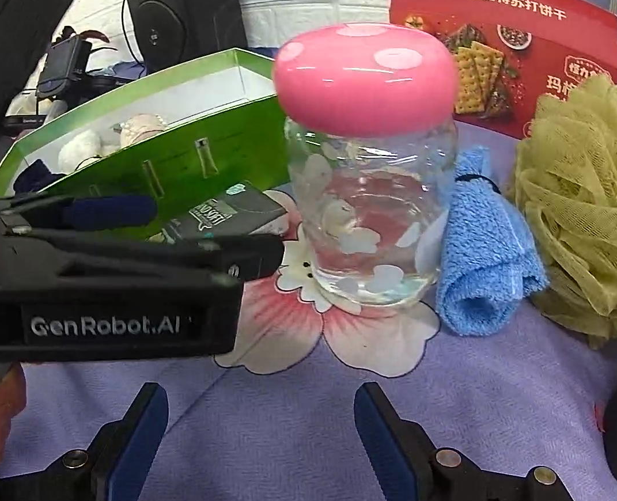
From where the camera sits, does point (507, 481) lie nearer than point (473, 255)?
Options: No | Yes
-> Yes
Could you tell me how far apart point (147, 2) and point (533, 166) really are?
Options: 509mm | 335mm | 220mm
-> 509mm
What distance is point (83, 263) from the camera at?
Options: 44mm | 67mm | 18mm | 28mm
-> 67mm
